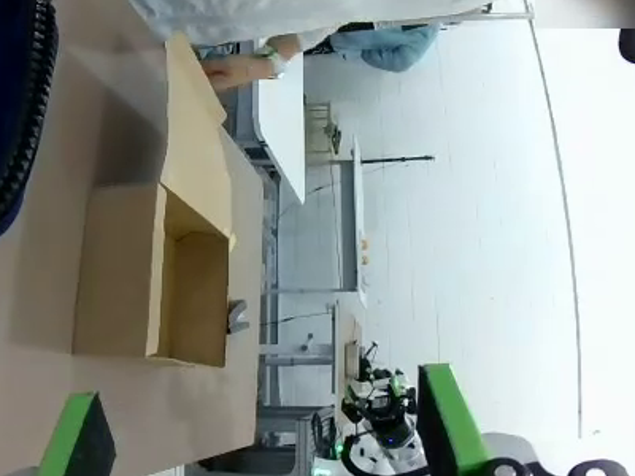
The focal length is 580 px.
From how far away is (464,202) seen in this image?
14.478 ft

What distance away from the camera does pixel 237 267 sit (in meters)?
1.09

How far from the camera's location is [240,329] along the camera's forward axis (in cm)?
103.4

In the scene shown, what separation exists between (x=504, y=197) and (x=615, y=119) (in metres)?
1.21

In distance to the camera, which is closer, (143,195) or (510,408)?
(143,195)

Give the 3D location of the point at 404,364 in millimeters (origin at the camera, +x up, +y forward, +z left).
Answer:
(-936, 4205, -654)

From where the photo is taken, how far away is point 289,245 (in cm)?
444.4

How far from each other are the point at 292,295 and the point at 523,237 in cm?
183.0

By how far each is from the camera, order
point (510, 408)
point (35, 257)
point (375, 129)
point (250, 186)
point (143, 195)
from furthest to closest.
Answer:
point (375, 129) > point (510, 408) > point (250, 186) > point (143, 195) > point (35, 257)

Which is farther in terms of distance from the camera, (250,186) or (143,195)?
(250,186)

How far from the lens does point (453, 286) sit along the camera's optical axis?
14.084 ft

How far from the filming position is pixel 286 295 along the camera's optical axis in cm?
433.7

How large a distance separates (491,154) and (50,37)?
442.4cm

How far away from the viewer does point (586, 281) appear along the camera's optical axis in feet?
13.47

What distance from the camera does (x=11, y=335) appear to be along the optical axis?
44.7 cm

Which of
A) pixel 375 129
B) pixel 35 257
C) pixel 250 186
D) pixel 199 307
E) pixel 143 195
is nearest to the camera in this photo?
pixel 35 257

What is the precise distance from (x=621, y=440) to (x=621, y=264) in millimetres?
1335

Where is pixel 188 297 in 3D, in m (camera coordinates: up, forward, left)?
(-0.083, 0.784, 0.179)

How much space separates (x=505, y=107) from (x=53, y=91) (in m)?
4.49

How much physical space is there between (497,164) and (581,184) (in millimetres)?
711

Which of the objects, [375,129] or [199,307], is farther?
[375,129]

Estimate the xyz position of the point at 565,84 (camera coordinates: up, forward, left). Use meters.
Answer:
(1.265, 4.448, -2.115)

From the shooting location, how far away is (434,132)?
457.7 cm
